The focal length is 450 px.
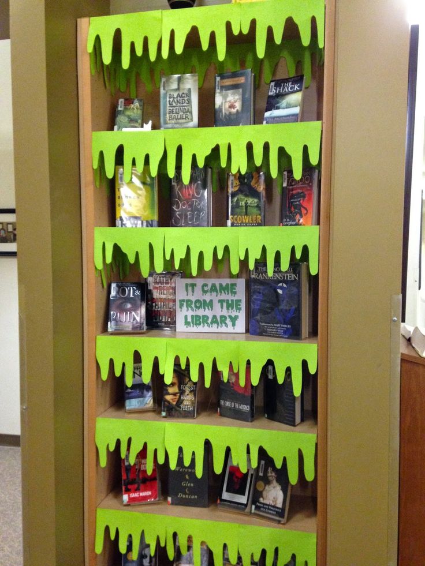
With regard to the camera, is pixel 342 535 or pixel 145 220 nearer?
pixel 342 535

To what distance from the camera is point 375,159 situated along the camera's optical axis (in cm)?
126

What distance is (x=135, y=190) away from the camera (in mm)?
1573

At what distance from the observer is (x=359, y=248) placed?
50.6 inches

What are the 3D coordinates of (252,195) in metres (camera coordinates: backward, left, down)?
(-1.53, -0.14, -0.30)

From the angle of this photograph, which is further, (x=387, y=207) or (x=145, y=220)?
(x=145, y=220)

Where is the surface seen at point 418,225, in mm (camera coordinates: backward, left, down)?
(-1657, -763, -213)

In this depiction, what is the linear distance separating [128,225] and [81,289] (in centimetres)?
27

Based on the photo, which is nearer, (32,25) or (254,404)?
(32,25)

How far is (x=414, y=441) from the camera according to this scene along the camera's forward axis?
4.50ft

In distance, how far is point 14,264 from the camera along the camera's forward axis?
2.91 metres

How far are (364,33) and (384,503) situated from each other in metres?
1.34

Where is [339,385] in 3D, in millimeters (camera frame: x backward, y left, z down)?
(-1320, -373, 301)

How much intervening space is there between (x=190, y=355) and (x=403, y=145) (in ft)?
2.95

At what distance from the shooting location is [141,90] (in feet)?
5.65

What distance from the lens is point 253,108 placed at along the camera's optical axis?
1.49 meters

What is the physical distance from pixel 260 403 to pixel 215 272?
52cm

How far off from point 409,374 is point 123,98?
1.35 meters

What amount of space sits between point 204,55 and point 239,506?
1.59 m

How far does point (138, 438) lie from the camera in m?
1.53

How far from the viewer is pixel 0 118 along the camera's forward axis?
9.46 feet
